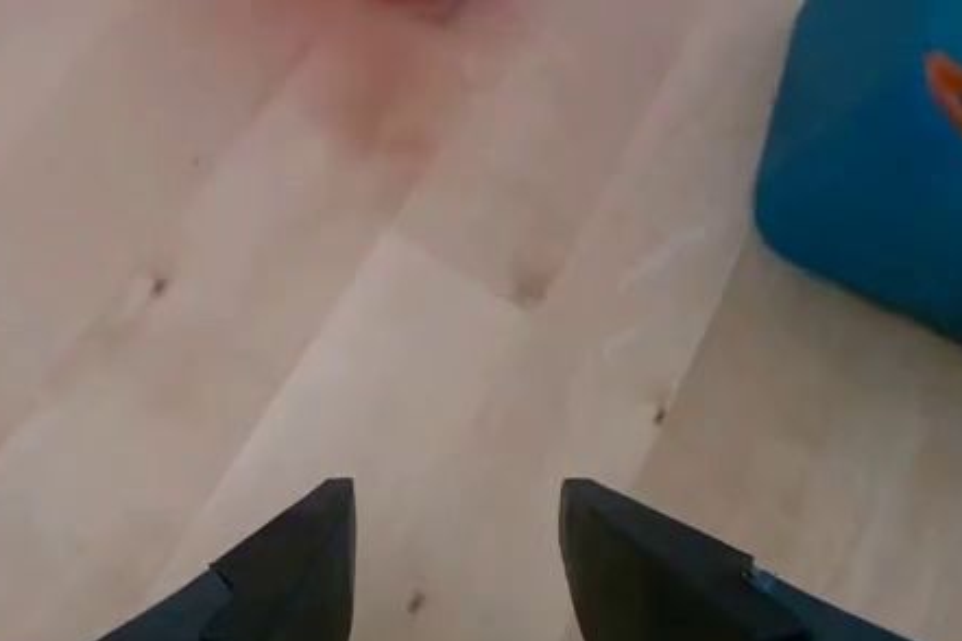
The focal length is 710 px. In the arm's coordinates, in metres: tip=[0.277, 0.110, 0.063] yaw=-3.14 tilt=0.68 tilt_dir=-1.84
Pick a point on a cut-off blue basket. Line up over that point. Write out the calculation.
Cut-off blue basket: pixel (915, 219)
Spot straight below the gripper: (380, 559)
Gap right in the image ~ 0.129 m
Gap up in the image ~ 0.082 m
Image right, in the arm's axes = (cos(yaw), sin(yaw)) = (cos(-3.14), sin(-3.14)) = (-1.000, -0.002)
Image up, in the arm's axes = (-sin(yaw), cos(yaw)) = (0.002, -1.000)
Move = gap right * image right + gap up * image up = 0.129 * (-1.000, -0.002) + 0.082 * (0.002, -1.000) = (-0.129, -0.082) m
Target = tip + move = (0.277, 0.110) + (-0.129, -0.082) = (0.148, 0.028) m
Distance to move = sqrt((-0.129)**2 + (-0.082)**2) = 0.153 m
Lined up already (within 0.02 m)? 0.153 >= 0.02, so no
